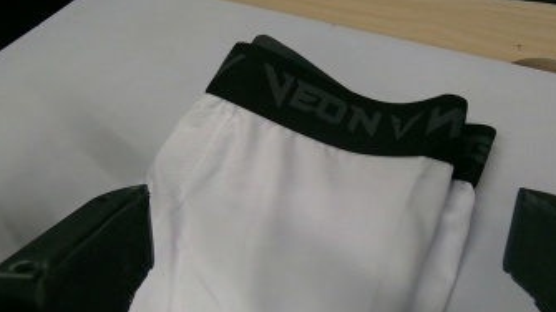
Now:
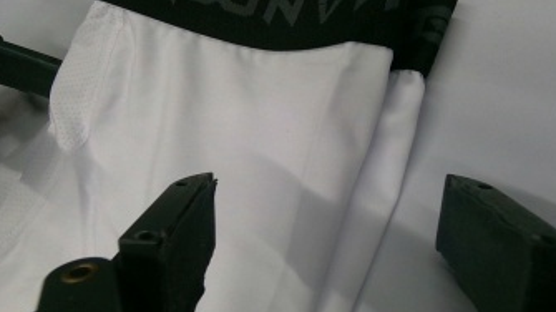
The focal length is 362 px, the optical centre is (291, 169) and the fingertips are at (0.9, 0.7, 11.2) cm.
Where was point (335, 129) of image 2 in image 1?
[409, 221]
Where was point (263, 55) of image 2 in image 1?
[346, 155]
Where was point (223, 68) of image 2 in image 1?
[314, 161]
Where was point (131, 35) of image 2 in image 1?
[239, 125]
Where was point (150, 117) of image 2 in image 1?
[246, 191]
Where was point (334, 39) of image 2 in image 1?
[410, 151]
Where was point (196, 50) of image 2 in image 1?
[293, 144]
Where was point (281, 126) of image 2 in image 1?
[360, 212]
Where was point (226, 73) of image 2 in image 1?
[316, 165]
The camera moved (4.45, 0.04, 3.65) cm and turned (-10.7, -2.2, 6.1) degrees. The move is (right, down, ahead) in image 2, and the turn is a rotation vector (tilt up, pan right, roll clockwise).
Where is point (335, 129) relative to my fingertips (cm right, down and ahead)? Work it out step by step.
Match in image 1: (409, 221)
Lens distortion: small
With the camera's turn undone = (409, 221) rotated by (10.7, 2.2, -6.1) degrees = (425, 140)
Disparity in x = 425 − 335 = 90 px
Pixels from centre = 425 − 291 = 134 px
Depth = (focal length × move right − pixels from centre × move ahead) ÷ disparity = (362 × 4.45 − 134 × 3.65) ÷ 90 = (1610.9 − 489.1) ÷ 90 = 1121.8 ÷ 90 = 12.5 cm
Right of the camera = (x − centre x) × depth ÷ focal length = (335 − 291) × 12.5 ÷ 362 = 1.5 cm
Down from the camera = (y − centre y) × depth ÷ focal length = (129 − 169) × 12.5 ÷ 362 = -1.4 cm
Offset = (right, down, depth) − fingertips = (1.5, -1.4, 12.5) − (0.9, 0.7, 11.2) = (0.6, -2.1, 1.3) cm
Between the fingers? no
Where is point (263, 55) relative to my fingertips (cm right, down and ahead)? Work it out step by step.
Match in image 1: (346, 155)
Lens distortion: small
With the camera's turn undone = (346, 155) rotated by (10.7, 2.2, -6.1) degrees = (356, 79)
Disparity in x = 356 − 263 = 93 px
Pixels from centre = 356 − 291 = 65 px
Depth = (focal length × move right − pixels from centre × move ahead) ÷ disparity = (362 × 4.45 − 65 × 3.65) ÷ 93 = (1610.9 − 237.25) ÷ 93 = 1373.65 ÷ 93 = 14.8 cm
Right of the camera = (x − centre x) × depth ÷ focal length = (263 − 291) × 14.8 ÷ 362 = -1.1 cm
Down from the camera = (y − centre y) × depth ÷ focal length = (55 − 169) × 14.8 ÷ 362 = -4.7 cm
Offset = (right, down, depth) − fingertips = (-1.1, -4.7, 14.8) − (0.9, 0.7, 11.2) = (-2.0, -5.4, 3.6) cm
Between the fingers? no
